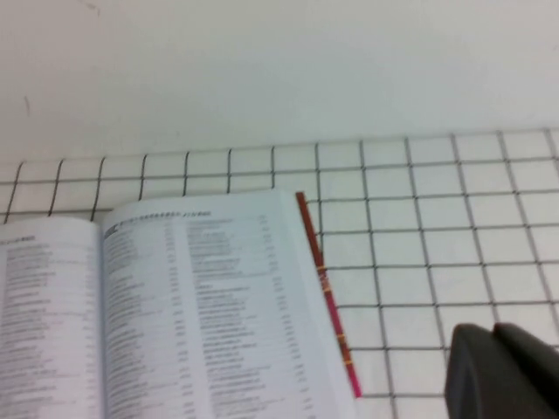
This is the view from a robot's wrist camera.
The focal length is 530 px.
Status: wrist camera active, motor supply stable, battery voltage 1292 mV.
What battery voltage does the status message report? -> 1292 mV.
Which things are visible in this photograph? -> An open book, a white surface with a dark grid, and part of a dark gripper are visible.
How far away does the spot at pixel <86, 81> sit from the point where this was shot in centimetres? -> 51.0 cm
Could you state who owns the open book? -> The owner of the book cannot be determined from the photograph.
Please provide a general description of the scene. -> An open book with printed text lies on a white surface marked with a grid of dark lines, and a thin dark red edge is visible along its right side. Beyond the grid is a plain pale area, and a dark object, apparently part of the gripper, intrudes at the lower right corner.
